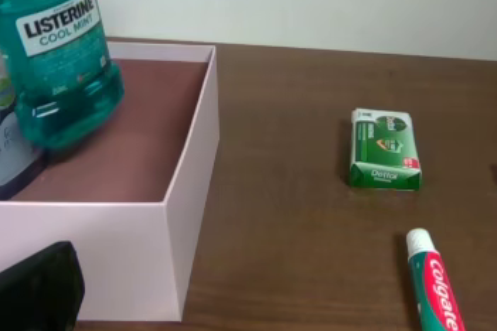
Input: If only the right half of the picture were blacked out, would the green carton at column 385, row 169 be mostly blacked out too?
Output: yes
Input: Would you agree or disagree with calling it a mistake to say the toothpaste tube at column 436, row 304 is left of the gripper from the camera's view?
Output: agree
Input: If the image is split into two equal columns numbered 0 and 1 from the right, which holds the green carton at column 385, row 169, column 1 or column 0?
Output: column 0
Input: Where would you grab the toothpaste tube at column 436, row 304, its right or left side, to pull it out toward the nearest side edge of the image?
Output: right
